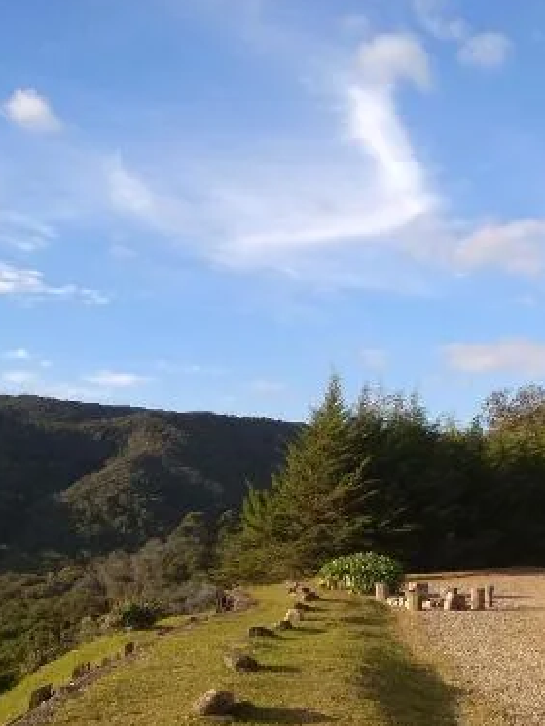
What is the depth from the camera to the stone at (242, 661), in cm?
1054.3
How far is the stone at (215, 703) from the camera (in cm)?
835.9
